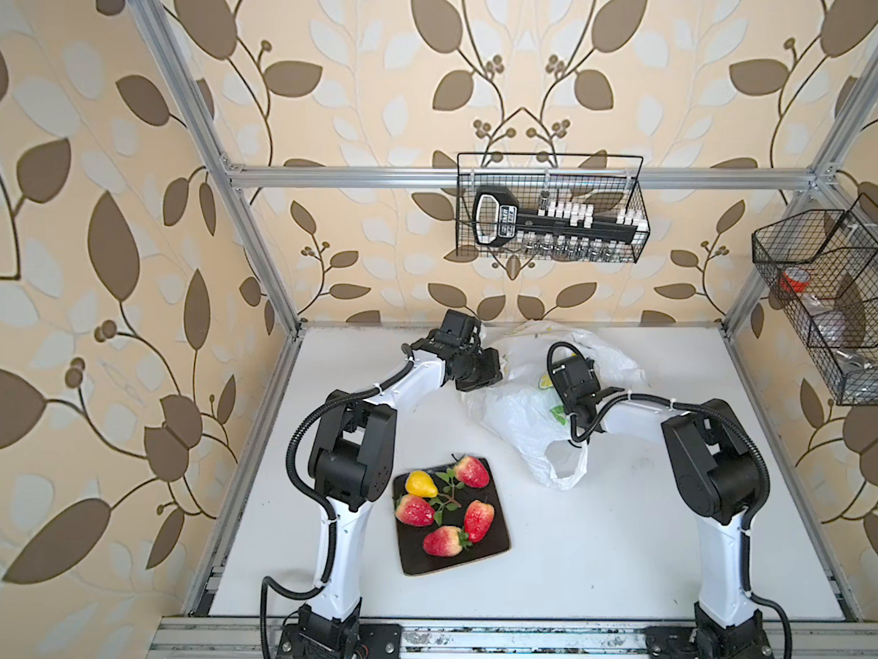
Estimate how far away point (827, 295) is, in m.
0.850
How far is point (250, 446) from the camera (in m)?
1.061
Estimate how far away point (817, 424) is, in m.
0.947
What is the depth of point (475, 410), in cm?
98.0
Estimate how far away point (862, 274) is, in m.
0.791
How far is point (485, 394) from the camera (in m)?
0.926
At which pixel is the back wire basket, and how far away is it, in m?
(501, 217), 0.856 m
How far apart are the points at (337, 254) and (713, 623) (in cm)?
103.5
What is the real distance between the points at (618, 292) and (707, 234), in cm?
23.9
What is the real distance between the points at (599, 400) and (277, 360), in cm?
88.3
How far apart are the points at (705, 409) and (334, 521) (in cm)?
50.2
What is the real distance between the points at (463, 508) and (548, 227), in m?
0.553
